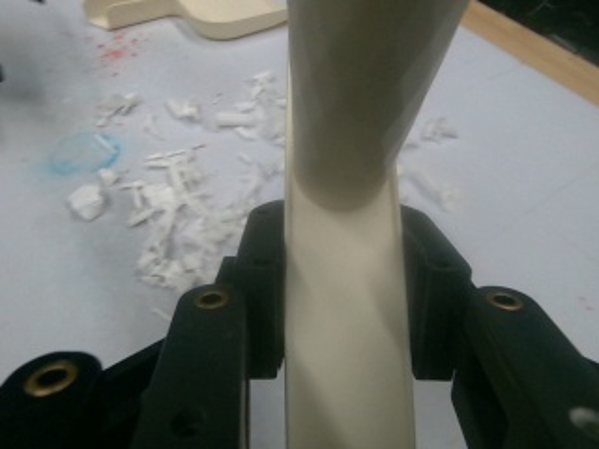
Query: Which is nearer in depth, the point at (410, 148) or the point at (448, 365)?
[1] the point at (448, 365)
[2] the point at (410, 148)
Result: 1
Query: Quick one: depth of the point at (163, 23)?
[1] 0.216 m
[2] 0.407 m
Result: 2
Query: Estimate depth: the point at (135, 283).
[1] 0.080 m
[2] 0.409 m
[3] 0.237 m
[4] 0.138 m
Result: 3
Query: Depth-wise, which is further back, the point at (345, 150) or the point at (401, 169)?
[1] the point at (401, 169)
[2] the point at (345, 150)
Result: 1
